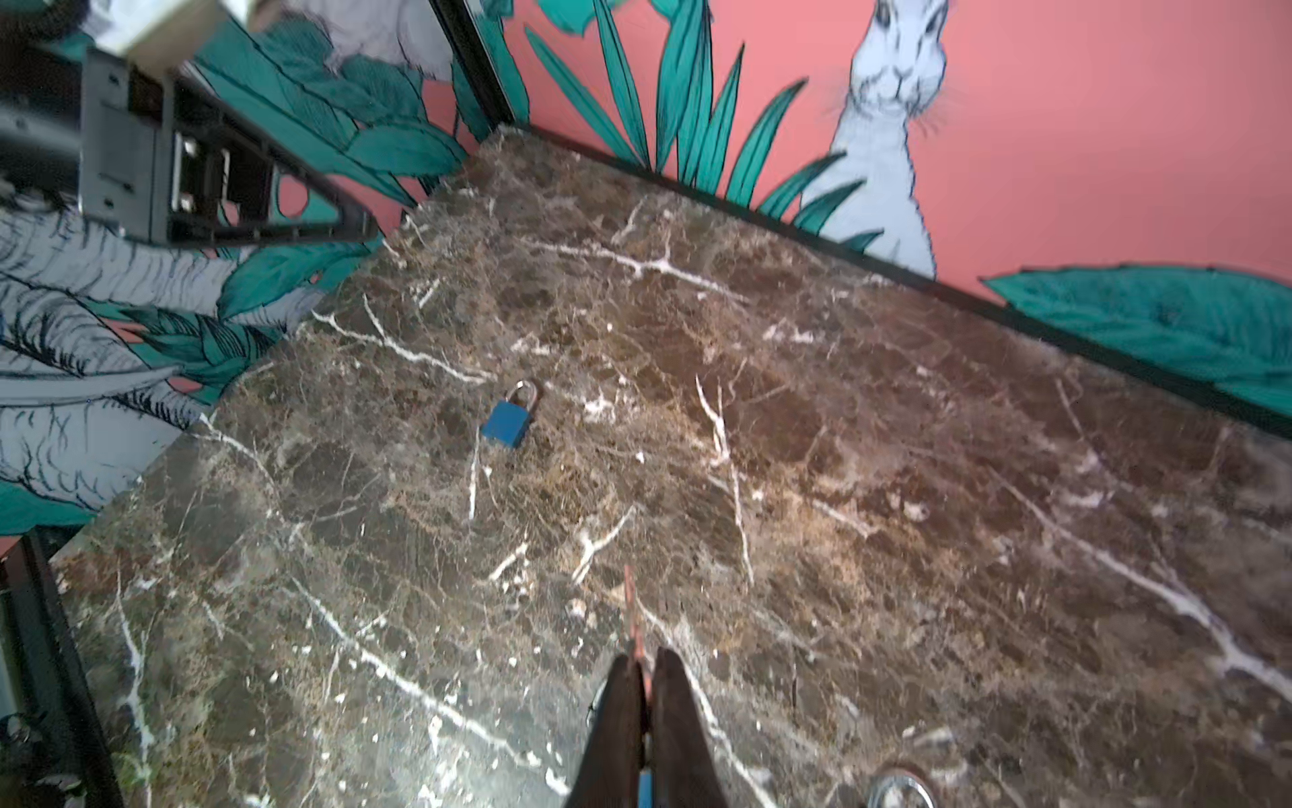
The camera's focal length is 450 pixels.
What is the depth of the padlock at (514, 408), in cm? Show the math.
Actual size ≈ 6.4 cm
Edges: (498, 441), (529, 380)
Size in pixels = √((529 − 498)² + (441 − 380)²) = 68 px
Depth = focal length × actual size ÷ size in pixels = 450 × 6.4 ÷ 68 = 42.4 cm
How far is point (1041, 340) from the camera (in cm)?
35.9
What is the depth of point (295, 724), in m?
0.354
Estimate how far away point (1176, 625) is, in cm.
27.1
